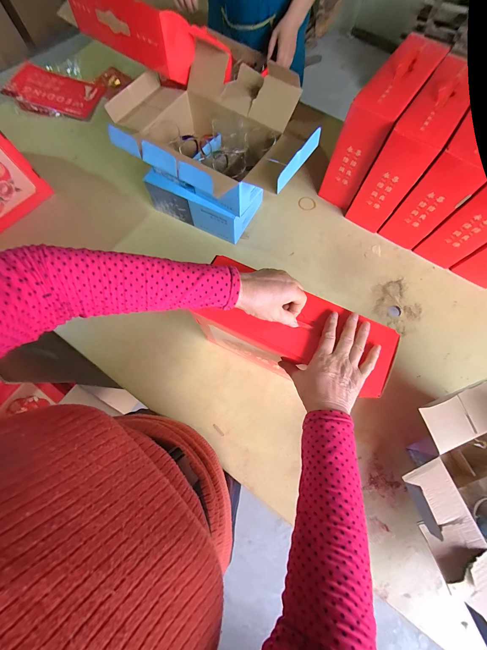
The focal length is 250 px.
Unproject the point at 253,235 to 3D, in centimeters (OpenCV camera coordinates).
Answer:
(3.1, -28.1, 77.7)

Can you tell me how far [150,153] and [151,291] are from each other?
0.41m

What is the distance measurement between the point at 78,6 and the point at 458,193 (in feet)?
3.33

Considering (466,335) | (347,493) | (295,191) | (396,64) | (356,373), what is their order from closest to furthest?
(347,493)
(356,373)
(396,64)
(466,335)
(295,191)

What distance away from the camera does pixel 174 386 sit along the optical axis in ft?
2.10

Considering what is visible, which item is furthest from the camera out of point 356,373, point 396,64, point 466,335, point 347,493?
point 466,335

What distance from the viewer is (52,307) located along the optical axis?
280 millimetres

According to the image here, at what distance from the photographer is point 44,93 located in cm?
91.9

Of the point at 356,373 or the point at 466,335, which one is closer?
the point at 356,373

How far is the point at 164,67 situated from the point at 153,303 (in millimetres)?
755

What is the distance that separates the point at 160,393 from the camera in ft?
2.08

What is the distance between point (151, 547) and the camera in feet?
0.64

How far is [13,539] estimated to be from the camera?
0.15m

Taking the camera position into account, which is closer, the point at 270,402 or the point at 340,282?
the point at 270,402

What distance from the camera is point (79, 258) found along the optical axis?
0.27 metres

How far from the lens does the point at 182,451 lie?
35.7cm

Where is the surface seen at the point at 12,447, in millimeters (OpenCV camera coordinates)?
(-177, 93, 188)

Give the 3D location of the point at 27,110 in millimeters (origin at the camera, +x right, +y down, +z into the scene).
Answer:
(-768, -762, 874)

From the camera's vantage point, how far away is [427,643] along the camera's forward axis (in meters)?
1.01

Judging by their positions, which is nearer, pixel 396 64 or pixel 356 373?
pixel 356 373

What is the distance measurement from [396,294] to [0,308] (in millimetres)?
832

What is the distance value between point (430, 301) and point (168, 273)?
766 mm

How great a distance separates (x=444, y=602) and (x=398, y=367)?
19.23 inches
